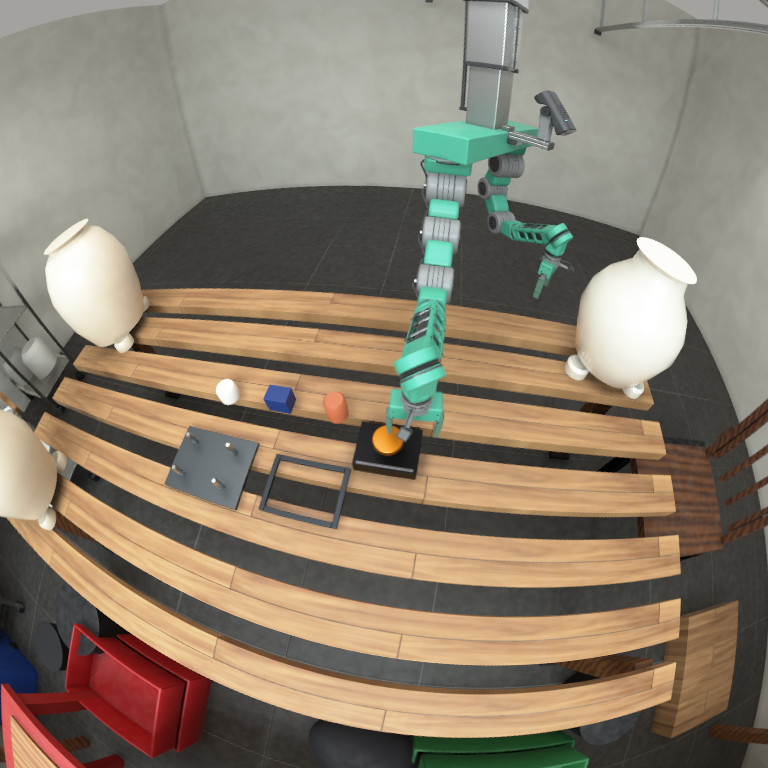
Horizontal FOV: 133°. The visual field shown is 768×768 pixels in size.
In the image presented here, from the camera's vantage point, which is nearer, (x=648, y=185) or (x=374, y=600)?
(x=374, y=600)

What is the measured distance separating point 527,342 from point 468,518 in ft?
2.827

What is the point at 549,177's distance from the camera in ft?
10.283

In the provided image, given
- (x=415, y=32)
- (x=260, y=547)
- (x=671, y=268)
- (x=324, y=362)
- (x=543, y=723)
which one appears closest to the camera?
(x=543, y=723)

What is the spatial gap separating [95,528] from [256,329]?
3.129 ft

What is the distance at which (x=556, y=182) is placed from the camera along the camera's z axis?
10.359ft

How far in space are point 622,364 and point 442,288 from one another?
0.593 meters

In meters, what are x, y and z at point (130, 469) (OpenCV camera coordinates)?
(-0.847, 0.286, 0.854)

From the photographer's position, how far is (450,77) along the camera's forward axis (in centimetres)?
242.9

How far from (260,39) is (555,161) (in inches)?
149.91

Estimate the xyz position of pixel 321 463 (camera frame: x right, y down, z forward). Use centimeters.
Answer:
(-17.0, 21.6, 87.2)

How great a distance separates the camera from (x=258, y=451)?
2.970 feet

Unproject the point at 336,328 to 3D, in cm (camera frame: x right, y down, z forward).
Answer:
(-32.0, -37.4, 219.6)

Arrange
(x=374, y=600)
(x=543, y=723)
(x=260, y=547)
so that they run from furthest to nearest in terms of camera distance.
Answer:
(x=260, y=547)
(x=374, y=600)
(x=543, y=723)

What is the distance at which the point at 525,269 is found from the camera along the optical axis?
2607 mm

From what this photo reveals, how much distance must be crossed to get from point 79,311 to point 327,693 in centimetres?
152.9

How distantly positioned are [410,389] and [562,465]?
1429 mm

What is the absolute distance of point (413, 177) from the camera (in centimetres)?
356.5

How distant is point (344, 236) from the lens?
2.937 meters

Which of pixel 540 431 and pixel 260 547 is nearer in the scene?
pixel 540 431

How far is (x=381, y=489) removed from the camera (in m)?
0.839

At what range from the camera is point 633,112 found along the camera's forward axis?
2.064 metres

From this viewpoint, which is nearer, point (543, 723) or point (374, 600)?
point (543, 723)
